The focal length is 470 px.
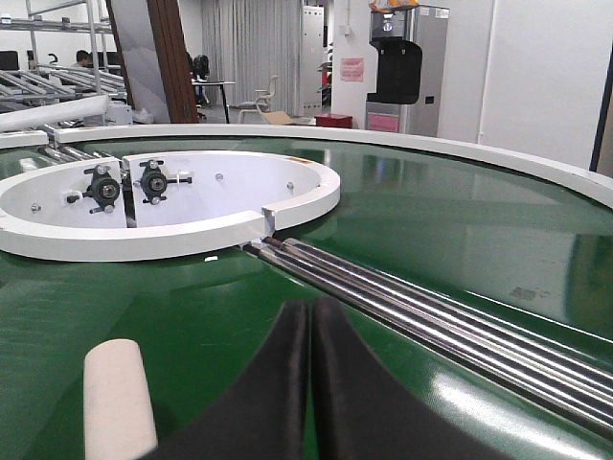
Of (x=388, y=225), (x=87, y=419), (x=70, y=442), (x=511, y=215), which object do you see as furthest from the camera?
(x=511, y=215)

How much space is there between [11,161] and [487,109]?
10.138 feet

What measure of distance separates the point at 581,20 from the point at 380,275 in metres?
3.073

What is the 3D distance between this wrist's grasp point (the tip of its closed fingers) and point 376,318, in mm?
392

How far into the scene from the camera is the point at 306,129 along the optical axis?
1684 mm

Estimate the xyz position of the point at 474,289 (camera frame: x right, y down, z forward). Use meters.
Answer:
(0.198, 0.091, 0.566)

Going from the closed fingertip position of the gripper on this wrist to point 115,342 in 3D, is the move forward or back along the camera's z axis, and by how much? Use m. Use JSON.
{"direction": "forward", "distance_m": 0.232}

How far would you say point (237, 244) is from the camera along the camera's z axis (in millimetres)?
668

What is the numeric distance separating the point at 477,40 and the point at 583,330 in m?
3.326

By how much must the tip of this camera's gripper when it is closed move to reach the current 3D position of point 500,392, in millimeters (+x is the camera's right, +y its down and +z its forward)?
(155, 115, 267)

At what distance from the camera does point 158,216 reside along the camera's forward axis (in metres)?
1.135

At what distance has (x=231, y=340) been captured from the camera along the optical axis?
455 millimetres

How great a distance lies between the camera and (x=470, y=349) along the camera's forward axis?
0.445 meters

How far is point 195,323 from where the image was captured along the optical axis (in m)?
0.483

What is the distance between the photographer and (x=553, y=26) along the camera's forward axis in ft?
9.945

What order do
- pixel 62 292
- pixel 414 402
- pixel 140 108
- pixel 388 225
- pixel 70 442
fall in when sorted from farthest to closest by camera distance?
pixel 140 108 → pixel 388 225 → pixel 62 292 → pixel 70 442 → pixel 414 402

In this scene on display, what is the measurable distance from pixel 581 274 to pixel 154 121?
197.3cm

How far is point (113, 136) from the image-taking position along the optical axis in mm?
1552

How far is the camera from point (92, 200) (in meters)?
1.013

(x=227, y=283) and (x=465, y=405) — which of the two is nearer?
(x=465, y=405)

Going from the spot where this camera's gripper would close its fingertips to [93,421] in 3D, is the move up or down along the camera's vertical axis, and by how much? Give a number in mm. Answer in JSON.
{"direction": "down", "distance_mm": 94}

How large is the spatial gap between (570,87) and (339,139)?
2.175 metres

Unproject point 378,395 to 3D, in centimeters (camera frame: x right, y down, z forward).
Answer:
(1.1, 2.8, 7.4)

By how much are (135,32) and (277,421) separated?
2267 millimetres

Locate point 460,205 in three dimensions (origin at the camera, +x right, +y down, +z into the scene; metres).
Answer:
(0.287, -0.015, 0.898)

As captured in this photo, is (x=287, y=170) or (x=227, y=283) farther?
(x=287, y=170)
